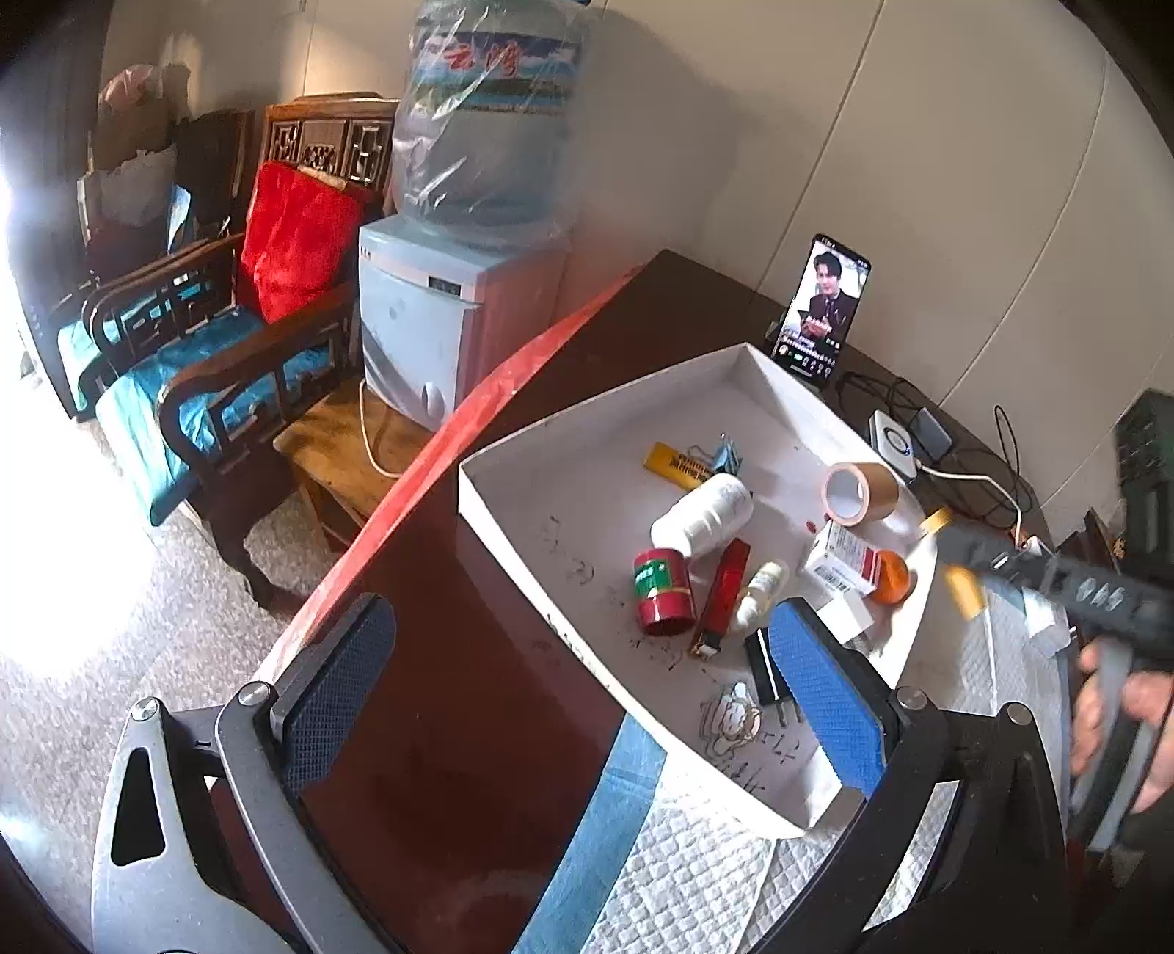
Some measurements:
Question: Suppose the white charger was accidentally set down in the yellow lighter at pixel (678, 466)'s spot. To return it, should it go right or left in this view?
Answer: right

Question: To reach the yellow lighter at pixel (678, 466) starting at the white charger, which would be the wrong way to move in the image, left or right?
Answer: right

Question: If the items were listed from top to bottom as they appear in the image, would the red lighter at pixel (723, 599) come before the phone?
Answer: no

